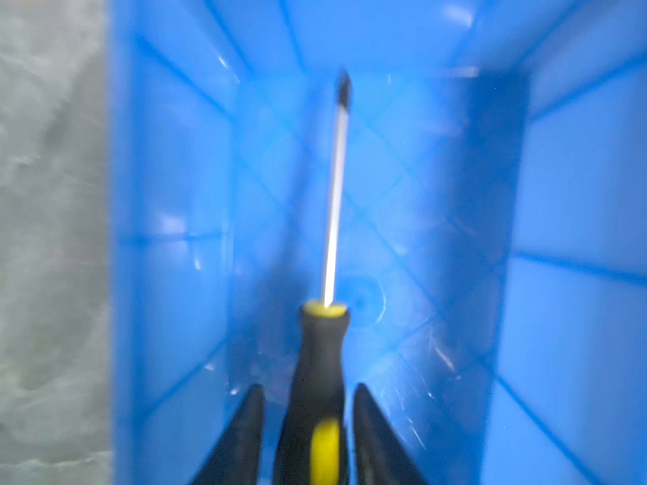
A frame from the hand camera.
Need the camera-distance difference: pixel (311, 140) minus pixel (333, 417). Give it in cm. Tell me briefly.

Roughly 4.0 cm farther from the camera.

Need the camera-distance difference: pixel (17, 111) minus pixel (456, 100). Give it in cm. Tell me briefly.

Roughly 3.4 cm farther from the camera.

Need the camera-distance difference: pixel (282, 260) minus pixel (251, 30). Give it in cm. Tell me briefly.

Roughly 3.4 cm farther from the camera.

